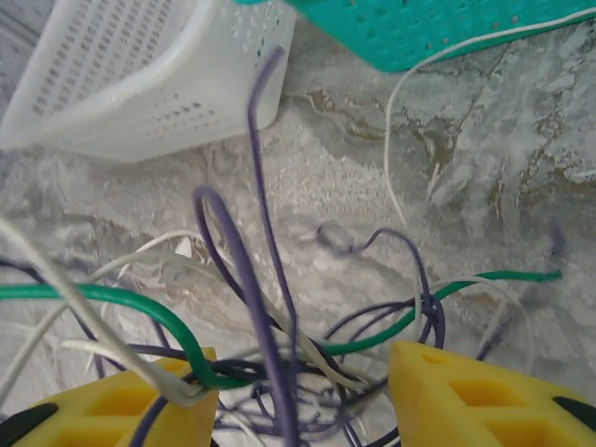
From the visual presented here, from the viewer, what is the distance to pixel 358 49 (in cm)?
20.3

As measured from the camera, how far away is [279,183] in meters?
0.251

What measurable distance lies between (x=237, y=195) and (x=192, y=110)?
6.8 centimetres

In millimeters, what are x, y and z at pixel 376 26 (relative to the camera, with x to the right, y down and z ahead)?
(38, -97, 178)

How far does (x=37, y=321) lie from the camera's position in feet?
1.237

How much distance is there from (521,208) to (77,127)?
0.251 metres

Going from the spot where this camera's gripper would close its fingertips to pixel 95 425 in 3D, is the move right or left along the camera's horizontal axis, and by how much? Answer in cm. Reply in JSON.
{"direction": "left", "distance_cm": 3.4}

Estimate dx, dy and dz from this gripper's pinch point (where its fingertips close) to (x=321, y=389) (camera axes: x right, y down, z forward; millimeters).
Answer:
(10, 47, 88)

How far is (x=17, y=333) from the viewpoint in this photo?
1.289 ft

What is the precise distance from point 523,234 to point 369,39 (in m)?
0.122

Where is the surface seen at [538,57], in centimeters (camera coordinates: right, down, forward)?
(12.1, -8.4, 18.2)

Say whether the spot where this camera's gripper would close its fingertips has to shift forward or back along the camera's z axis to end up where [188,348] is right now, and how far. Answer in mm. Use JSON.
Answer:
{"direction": "back", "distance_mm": 17}

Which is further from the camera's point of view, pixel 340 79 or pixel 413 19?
pixel 340 79

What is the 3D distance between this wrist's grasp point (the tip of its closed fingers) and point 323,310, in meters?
0.107

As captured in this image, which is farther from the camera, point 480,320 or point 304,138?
point 304,138

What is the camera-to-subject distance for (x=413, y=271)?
17.9 centimetres

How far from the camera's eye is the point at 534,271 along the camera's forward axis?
151 mm

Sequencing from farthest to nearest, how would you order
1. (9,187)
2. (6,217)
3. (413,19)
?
1. (9,187)
2. (6,217)
3. (413,19)

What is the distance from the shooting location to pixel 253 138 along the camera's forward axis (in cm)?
27.3

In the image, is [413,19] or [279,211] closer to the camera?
[413,19]

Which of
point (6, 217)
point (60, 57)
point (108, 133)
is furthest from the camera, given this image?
point (6, 217)

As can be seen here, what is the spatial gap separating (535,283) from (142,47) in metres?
0.428

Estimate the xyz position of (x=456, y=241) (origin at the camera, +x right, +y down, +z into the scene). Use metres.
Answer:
(0.075, 0.008, 0.173)

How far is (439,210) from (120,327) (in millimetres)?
260

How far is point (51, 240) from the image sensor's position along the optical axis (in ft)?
1.402

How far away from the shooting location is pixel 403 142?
0.208 m

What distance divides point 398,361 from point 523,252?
0.337 ft
